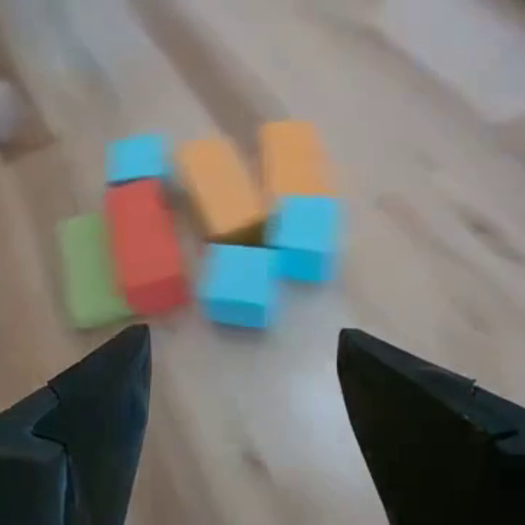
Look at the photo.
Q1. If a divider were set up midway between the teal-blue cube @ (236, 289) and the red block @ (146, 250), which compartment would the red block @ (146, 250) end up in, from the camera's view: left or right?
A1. left

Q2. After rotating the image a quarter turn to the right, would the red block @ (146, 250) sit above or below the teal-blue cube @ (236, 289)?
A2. above

